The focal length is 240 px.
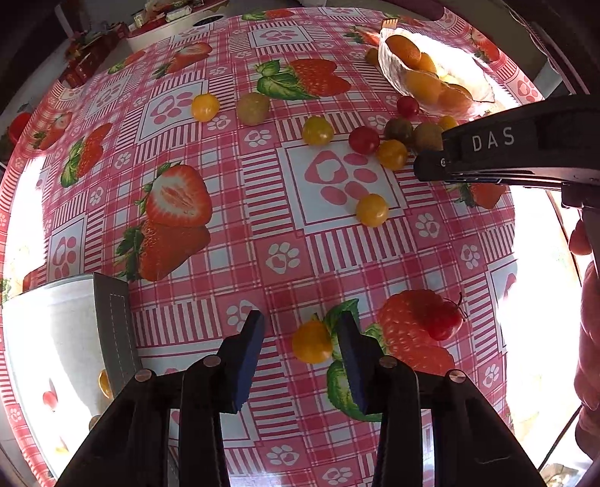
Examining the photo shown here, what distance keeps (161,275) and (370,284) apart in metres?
0.127

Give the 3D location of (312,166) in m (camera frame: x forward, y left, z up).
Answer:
(0.150, -0.008, 0.051)

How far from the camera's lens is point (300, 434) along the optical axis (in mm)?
103

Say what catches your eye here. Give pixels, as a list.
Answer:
- white box (51, 339)

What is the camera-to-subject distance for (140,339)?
0.385ft

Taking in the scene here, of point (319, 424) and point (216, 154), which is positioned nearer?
point (319, 424)

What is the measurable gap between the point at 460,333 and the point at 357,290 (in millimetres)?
79

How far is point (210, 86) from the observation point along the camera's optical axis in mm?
180

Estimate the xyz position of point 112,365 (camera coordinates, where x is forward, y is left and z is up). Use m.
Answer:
(0.084, 0.103, -0.065)

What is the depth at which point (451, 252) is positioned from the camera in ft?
0.440

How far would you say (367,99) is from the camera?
0.173 metres

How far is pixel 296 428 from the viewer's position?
104 mm

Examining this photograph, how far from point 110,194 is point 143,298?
9.9cm

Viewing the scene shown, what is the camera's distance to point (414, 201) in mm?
144

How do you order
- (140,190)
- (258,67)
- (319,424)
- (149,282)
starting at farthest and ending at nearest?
(258,67), (140,190), (149,282), (319,424)

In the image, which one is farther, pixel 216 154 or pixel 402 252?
pixel 216 154

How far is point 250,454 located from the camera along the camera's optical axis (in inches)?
3.83

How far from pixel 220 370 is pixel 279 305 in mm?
63
